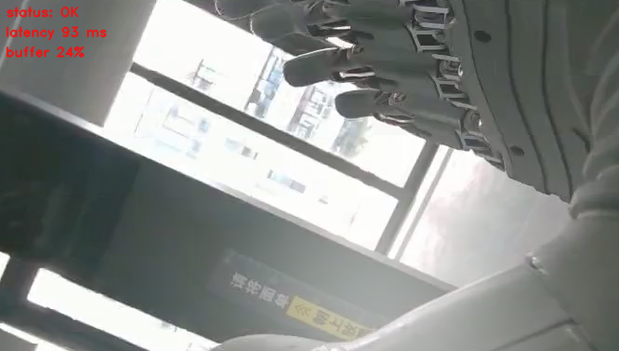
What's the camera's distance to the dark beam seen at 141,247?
0.391 m
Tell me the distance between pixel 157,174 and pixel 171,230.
0.056 m
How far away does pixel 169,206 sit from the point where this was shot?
0.389 m
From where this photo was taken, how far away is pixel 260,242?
0.399 m
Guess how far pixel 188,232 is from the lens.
0.393 m
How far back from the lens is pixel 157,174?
0.387 m
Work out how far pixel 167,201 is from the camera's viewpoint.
0.389 m
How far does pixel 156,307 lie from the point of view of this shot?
0.400 m
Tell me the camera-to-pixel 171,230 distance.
0.391 m
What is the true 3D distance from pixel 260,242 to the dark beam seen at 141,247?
0.116 m
